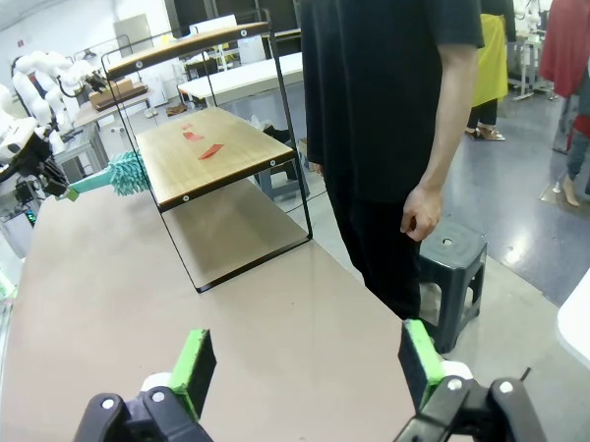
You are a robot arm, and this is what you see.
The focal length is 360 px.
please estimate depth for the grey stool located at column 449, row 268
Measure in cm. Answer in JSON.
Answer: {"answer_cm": 105.3}
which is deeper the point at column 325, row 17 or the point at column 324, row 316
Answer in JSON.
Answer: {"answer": "point at column 325, row 17"}
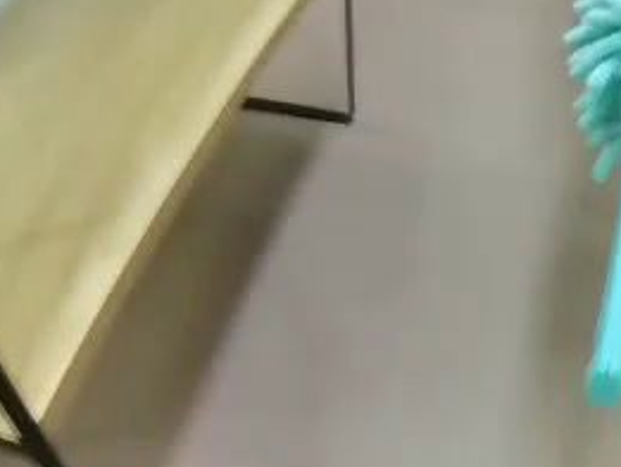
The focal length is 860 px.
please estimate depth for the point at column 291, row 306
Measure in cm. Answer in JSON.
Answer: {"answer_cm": 56.1}
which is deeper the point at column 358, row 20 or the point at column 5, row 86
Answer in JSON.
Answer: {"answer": "point at column 358, row 20"}
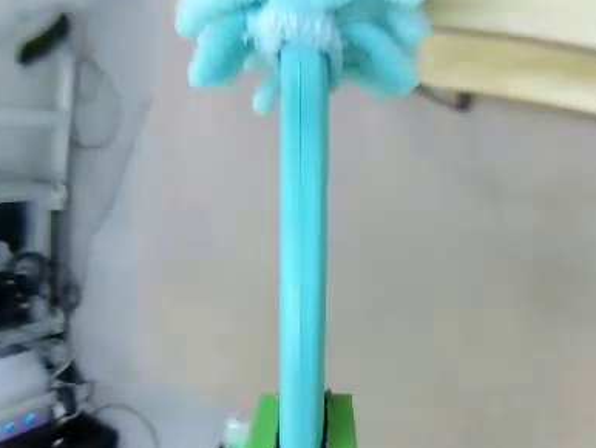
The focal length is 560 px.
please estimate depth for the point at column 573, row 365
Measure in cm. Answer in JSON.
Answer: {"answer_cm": 47.6}
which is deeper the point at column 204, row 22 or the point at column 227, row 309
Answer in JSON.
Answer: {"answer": "point at column 227, row 309"}
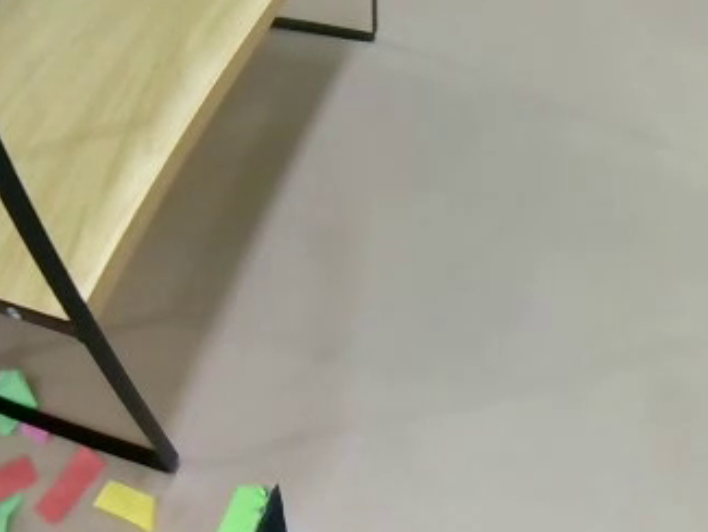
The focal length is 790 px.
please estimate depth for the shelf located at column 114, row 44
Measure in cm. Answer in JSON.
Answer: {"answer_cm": 42.3}
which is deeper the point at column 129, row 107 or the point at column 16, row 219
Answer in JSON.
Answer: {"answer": "point at column 129, row 107"}
